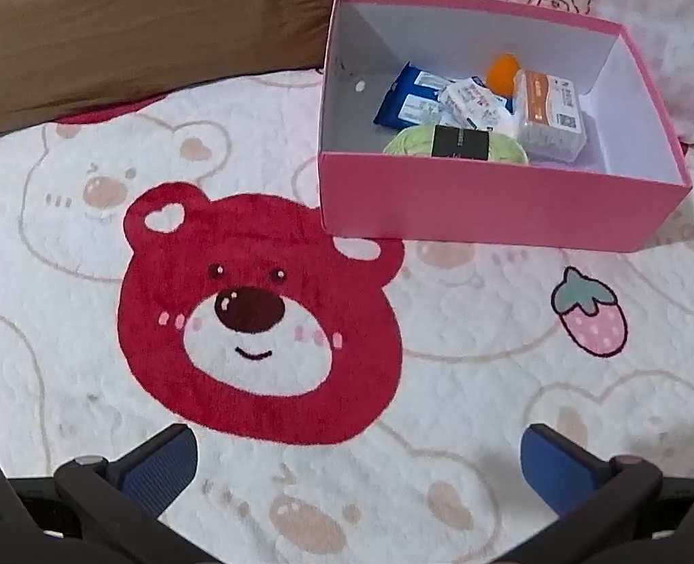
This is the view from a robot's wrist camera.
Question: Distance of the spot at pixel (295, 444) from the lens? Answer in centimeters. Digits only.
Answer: 33.4

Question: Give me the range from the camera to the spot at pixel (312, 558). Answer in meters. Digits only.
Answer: 0.295

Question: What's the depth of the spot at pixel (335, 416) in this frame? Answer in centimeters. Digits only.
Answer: 34.7

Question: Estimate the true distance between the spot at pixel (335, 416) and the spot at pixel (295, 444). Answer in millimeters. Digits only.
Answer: 35

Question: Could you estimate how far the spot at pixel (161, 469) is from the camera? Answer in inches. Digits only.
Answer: 4.5

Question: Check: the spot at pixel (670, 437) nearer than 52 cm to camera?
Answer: Yes

